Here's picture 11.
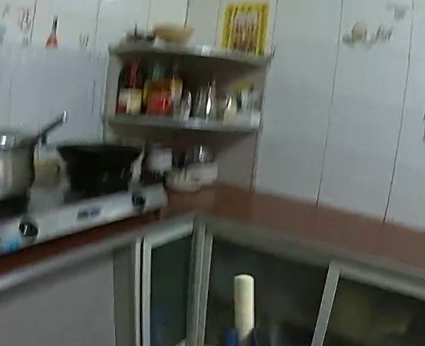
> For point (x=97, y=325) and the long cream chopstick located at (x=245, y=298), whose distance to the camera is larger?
point (x=97, y=325)
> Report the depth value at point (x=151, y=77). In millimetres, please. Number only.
1687
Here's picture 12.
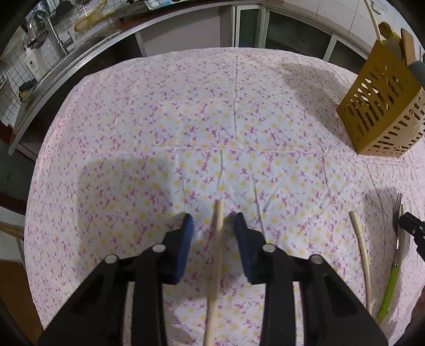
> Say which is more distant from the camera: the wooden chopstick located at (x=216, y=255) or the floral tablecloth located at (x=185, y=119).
floral tablecloth
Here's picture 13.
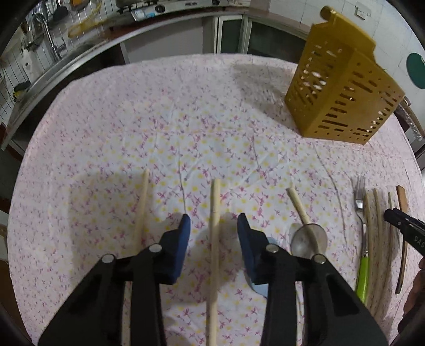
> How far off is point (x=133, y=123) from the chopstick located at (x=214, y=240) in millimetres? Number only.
155
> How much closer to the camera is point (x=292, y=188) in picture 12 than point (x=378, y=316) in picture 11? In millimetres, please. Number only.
949
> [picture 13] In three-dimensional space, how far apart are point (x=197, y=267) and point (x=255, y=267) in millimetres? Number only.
67
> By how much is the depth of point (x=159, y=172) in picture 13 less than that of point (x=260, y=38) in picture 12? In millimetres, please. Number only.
725
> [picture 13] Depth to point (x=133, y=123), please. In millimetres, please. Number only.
171
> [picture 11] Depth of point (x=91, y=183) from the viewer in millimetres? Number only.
1224
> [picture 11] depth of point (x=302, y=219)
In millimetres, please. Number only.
1427
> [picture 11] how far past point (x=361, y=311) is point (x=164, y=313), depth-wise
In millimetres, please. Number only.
225
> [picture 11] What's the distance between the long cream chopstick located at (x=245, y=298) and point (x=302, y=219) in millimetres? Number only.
1340
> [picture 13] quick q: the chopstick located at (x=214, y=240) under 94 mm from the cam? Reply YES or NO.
NO
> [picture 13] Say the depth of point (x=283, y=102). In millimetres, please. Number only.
200
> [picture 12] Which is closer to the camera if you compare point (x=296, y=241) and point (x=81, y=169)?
point (x=296, y=241)
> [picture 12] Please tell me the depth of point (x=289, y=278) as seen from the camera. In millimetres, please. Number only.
54
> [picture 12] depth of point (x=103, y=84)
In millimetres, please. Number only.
196
